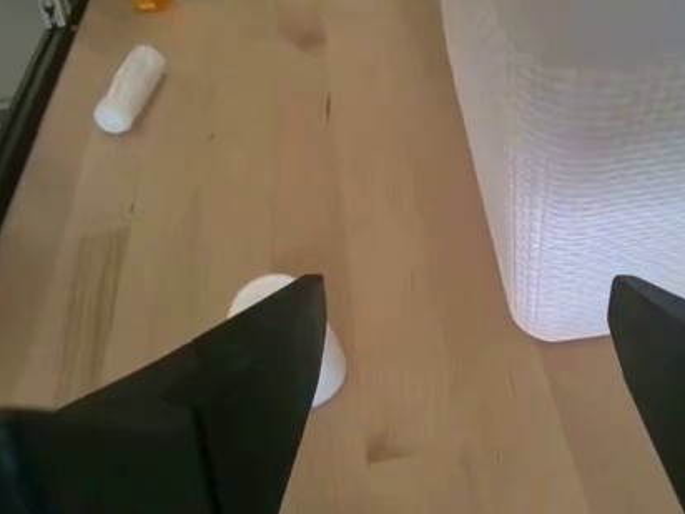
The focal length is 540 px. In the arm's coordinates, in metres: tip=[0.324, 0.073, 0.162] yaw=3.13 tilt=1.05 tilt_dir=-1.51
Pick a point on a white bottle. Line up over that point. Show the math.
White bottle: pixel (142, 70)
Going straight down, the gripper lands at: (491, 501)
Error right in the picture ≈ -0.250 m
Error up in the picture ≈ 0.302 m
Picture right, in the arm's axes = (cos(yaw), sin(yaw)) = (cos(3.13), sin(3.13)) = (-1.000, 0.012)
Picture up, in the arm's axes = (-sin(yaw), cos(yaw)) = (-0.012, -1.000)
Move = error right · picture right + error up · picture up = -0.250 · (-1.000, 0.012) + 0.302 · (-0.012, -1.000) = (0.246, -0.305) m
Goal = tip + move = (0.324, 0.073) + (0.246, -0.305) = (0.570, -0.232) m
Distance to move = √(0.246² + (-0.305)²) = 0.392 m
Lined up to begin with (within 0.02 m)? 0.392 ≥ 0.02, so no
